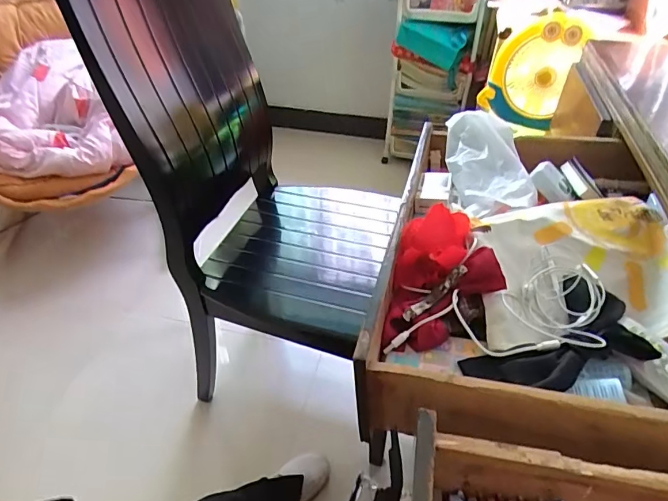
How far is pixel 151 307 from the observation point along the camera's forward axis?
138.9 cm

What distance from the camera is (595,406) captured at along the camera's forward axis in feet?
1.199

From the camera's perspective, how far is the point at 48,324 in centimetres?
148.9

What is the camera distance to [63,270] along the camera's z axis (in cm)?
153.2

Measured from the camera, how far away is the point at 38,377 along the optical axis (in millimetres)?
1505

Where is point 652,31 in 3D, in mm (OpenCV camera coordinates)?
(862, -593, 1229)

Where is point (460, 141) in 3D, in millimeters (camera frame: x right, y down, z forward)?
(199, -170, 711)

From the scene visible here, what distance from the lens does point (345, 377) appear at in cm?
134.8

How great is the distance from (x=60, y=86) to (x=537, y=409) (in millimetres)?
1702

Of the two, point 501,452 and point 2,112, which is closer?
point 501,452

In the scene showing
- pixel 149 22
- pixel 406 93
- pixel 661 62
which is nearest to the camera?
pixel 149 22

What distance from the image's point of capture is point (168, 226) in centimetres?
82.3

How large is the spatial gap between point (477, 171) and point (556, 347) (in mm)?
326

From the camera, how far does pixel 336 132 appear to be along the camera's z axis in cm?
219.1

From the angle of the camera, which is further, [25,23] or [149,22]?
[25,23]

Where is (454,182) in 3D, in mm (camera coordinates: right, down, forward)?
(180, -102, 683)

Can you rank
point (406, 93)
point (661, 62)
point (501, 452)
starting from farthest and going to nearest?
point (406, 93)
point (661, 62)
point (501, 452)

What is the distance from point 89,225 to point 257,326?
101.3cm

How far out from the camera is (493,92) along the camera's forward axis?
1.141m

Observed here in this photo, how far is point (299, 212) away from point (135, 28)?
0.487 metres

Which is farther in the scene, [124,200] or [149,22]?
[124,200]

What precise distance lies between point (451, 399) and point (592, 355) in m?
0.160

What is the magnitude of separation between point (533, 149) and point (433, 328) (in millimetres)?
421
